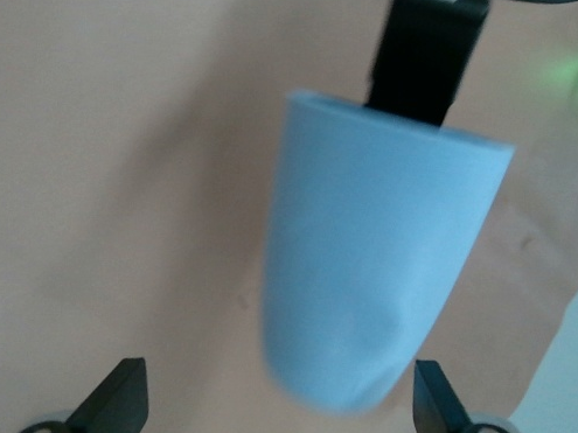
**What is the depth value of the spot at pixel (541, 333)?**
Maybe 734 millimetres.

**Say the depth of the spot at pixel (40, 35).**
I'd estimate 428 millimetres.

**How far does the camera sit from the spot at pixel (340, 71)?**
Depth: 542 millimetres.

**Of the spot at pixel (465, 295) and the spot at pixel (482, 217), which has the smaller depth?**
Closer: the spot at pixel (482, 217)

**Distance of the spot at pixel (159, 230) relative to the spot at pixel (541, 333)?**
About 637 millimetres apart.

**How much distance separates the camera from the spot at pixel (159, 230)?**
About 488 millimetres.

**Give me the range from the camera to the spot at pixel (88, 294).**
It's 470 millimetres away.

